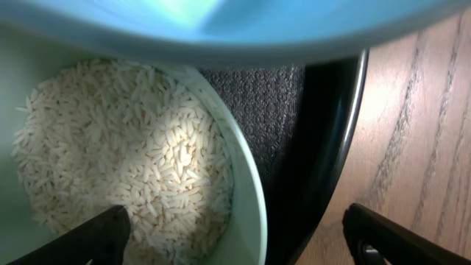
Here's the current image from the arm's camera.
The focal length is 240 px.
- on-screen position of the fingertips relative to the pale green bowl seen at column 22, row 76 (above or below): Below.
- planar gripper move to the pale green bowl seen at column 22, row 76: Left 8 cm / up 5 cm.
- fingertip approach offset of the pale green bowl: 2 cm.
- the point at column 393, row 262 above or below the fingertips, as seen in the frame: Below.
